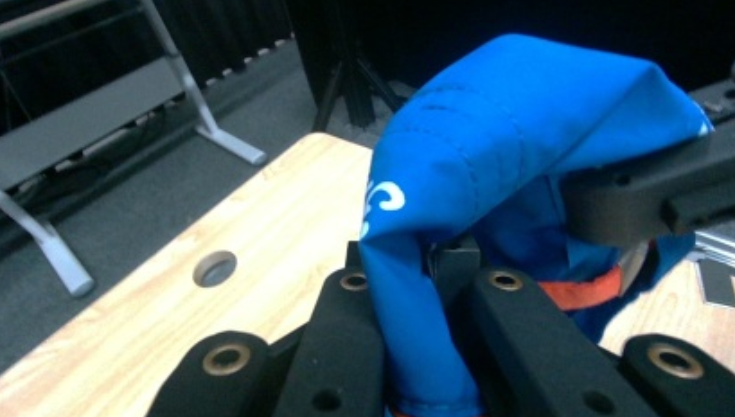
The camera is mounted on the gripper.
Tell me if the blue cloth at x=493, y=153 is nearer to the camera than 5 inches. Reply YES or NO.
YES.
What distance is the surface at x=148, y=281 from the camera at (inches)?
17.2 inches.
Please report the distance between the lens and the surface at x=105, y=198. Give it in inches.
63.6 inches.
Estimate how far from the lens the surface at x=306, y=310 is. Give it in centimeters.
37.8 centimeters.
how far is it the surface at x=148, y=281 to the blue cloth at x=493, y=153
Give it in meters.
0.463 meters.
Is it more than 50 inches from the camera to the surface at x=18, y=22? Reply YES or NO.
NO.
